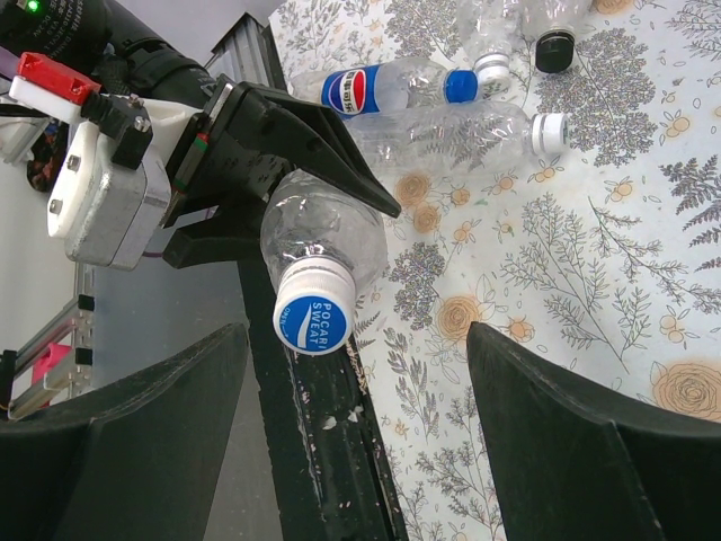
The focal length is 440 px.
Is the sign of range_to(the dark cap at <554, 47>) minus range_to(the white ribbed cap at <317, 292>) positive or negative? positive
Which direction, as seen by the camera, would carry the white ribbed cap at <317, 292> toward the dark cap at <554, 47> rather than away from it: right or left? right
If only a small patch of counter is free, is the blue-labelled bottle at <323, 247> the better one to put there rather than the blue cap at <462, 83>? no
Sliding the blue cap at <462, 83> straight sideways in the image until it meets the white ribbed cap at <317, 292>, which direction would it travel: right or left? left
If the blue-labelled bottle at <323, 247> were moved to the other side of the dark cap at <554, 47>, which way would it travel in the picture, left or right? right
Would someone be mistaken to describe the blue-labelled bottle at <323, 247> as bigger than the white ribbed cap at <317, 292>? no
